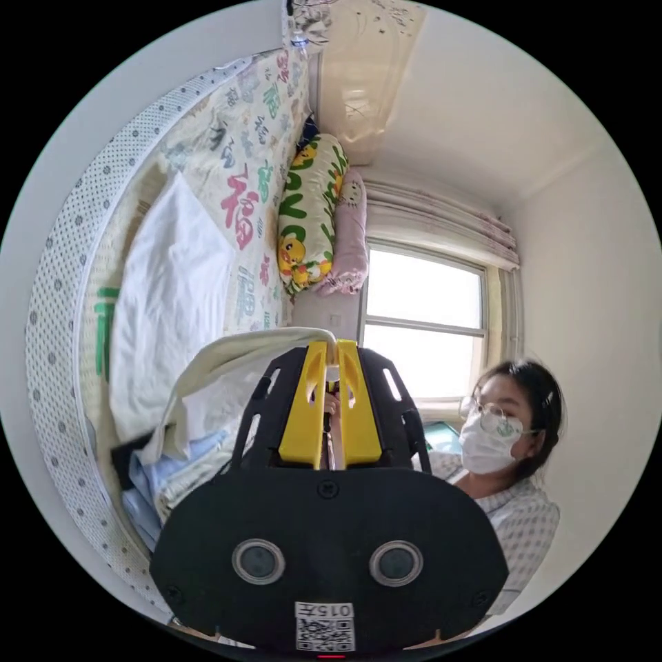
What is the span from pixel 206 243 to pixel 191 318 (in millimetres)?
151

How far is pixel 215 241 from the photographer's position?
0.342m

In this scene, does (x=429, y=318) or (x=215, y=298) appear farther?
(x=429, y=318)

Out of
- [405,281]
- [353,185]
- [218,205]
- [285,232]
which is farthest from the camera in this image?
[405,281]

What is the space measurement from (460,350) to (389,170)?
2267 millimetres

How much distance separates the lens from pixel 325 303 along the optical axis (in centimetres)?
166.8

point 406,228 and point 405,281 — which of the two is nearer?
point 406,228

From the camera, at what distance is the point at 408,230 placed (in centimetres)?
161.2

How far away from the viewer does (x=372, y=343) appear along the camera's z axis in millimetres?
1946

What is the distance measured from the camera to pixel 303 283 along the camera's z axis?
1245 millimetres

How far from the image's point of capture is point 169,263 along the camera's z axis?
0.739 ft

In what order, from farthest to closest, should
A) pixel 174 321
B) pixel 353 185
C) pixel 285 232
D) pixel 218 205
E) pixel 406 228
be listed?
pixel 406 228, pixel 353 185, pixel 285 232, pixel 218 205, pixel 174 321

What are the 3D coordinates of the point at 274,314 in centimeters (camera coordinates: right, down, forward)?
(-33.3, -13.4, 108.5)

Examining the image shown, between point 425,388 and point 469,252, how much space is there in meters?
1.609

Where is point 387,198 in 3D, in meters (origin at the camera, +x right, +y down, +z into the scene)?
(0.547, -1.377, 1.594)

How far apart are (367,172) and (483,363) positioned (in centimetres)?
267.4

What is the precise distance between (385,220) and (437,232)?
56.8cm

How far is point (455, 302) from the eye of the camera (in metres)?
2.056

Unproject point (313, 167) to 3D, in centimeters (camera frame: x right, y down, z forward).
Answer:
(-11.3, -101.4, 88.5)

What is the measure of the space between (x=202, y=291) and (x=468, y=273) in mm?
2789

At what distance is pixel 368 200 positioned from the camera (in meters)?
1.600

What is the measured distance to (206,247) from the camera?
1.027 ft
